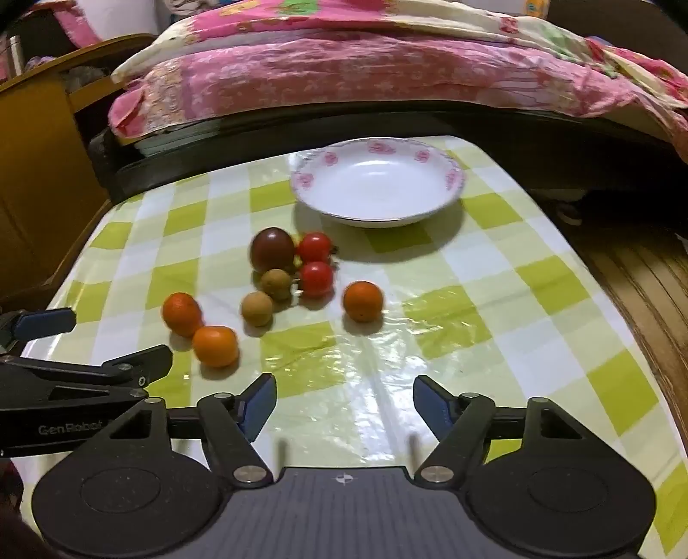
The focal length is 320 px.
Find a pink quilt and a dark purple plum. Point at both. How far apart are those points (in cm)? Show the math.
Pink quilt: pixel (366, 65), depth ~ 34.1 cm
Dark purple plum: pixel (272, 250), depth ~ 25.1 cm
Gap in the image plane ~ 29.1 cm
Depth gap = 34.1 - 25.1 = 9.0 cm
Total distance = sqrt(gap in the image plane**2 + depth gap**2) = sqrt(29.1**2 + 9.0**2) = 30.5 cm
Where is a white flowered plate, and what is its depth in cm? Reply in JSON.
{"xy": [379, 181], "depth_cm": 34.4}
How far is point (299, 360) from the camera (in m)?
0.218
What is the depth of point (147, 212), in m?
0.358
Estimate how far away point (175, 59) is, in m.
0.314
